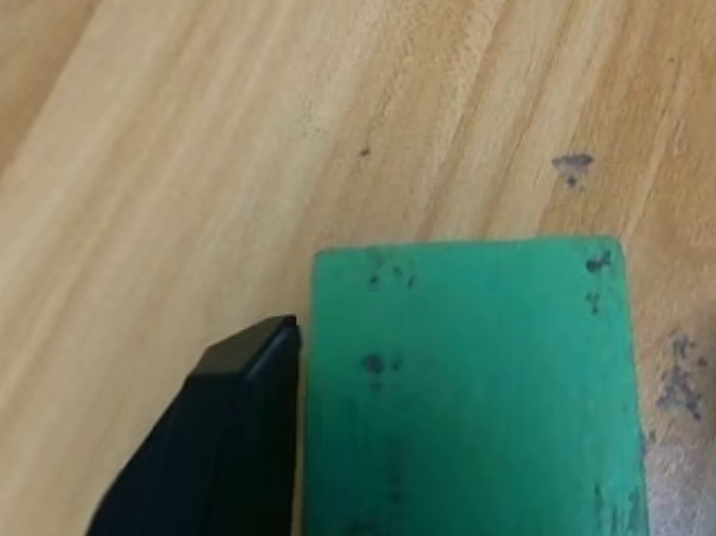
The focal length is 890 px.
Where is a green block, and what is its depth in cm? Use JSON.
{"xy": [479, 402], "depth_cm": 11.3}
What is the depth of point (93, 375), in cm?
15.5
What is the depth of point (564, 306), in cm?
11.7
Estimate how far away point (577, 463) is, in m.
0.110
